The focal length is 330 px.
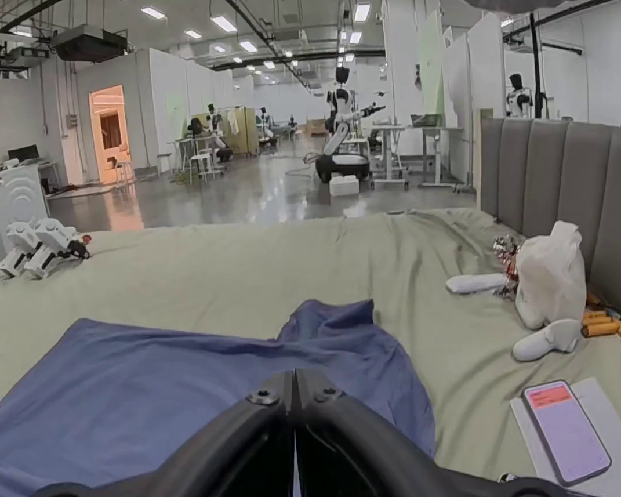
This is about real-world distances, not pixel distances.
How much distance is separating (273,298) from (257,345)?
0.183 metres

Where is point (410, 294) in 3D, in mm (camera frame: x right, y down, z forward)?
(207, 97, 663)

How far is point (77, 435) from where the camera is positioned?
33.4cm

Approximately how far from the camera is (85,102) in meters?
6.071

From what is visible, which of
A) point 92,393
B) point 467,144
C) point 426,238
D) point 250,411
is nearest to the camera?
point 250,411

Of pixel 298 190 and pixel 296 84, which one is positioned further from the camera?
pixel 296 84

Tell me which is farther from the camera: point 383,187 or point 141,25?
point 141,25

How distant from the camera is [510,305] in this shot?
577mm

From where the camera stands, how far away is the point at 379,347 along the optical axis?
0.512m

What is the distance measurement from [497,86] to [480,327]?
2.599 m

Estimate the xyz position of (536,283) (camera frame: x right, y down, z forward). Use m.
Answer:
(0.404, 0.067, 0.501)

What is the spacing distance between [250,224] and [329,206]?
2.227 metres

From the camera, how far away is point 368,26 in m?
6.152

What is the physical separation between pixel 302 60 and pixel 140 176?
4.487 meters

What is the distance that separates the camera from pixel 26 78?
16.241 feet

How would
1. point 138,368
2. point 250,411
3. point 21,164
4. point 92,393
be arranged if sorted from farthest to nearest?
point 21,164, point 138,368, point 92,393, point 250,411

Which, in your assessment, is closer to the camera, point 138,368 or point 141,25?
point 138,368

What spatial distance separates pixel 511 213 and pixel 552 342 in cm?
59.1

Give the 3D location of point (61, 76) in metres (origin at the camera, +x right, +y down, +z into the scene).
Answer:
(-5.702, -3.866, 5.422)

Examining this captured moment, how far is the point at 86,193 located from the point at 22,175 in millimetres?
3962

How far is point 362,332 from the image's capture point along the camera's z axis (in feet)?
1.799

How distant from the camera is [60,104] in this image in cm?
555.0

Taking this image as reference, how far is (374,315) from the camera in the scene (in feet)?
2.004
